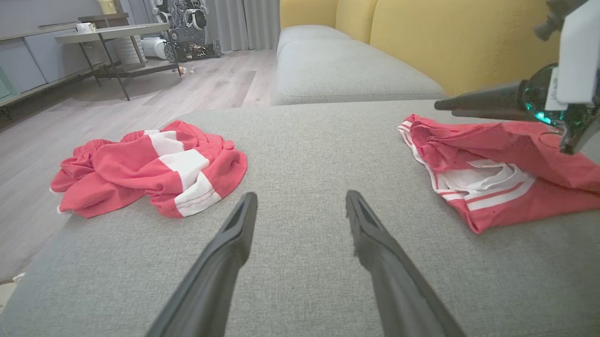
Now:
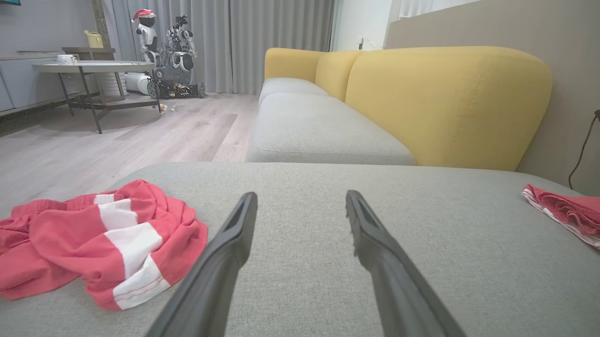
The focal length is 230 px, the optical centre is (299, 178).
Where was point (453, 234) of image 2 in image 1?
hidden
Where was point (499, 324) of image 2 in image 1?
[532, 226]
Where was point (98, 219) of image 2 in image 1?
[150, 147]
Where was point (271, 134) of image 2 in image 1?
[294, 79]
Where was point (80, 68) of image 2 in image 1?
[100, 35]
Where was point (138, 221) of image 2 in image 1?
[185, 148]
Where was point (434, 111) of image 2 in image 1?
[471, 40]
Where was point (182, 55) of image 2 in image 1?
[193, 12]
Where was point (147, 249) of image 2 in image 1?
[198, 168]
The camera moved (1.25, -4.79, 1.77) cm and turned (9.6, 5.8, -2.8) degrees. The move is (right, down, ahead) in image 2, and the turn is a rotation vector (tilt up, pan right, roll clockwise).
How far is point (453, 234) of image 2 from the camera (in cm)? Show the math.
Match in image 1: hidden, so can't triangulate
Depth by eye ≈ 32.2 cm
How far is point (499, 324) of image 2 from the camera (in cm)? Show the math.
Match in image 1: (532, 226)
Lens distortion: too large to triangulate
Depth by eye ≈ 22.1 cm
